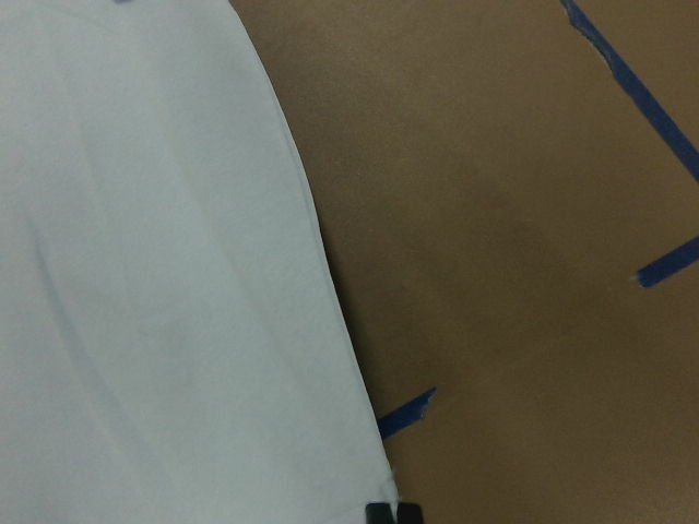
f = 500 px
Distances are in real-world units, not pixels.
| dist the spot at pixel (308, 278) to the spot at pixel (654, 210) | 0.189 meters |
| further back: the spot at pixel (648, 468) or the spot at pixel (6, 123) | The spot at pixel (6, 123) |
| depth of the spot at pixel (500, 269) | 0.273 meters |
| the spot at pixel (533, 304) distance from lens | 0.267 meters |
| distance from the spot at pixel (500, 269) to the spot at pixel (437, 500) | 0.124 meters |
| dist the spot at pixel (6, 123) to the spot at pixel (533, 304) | 0.363 meters |
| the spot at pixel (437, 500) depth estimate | 0.256 meters |
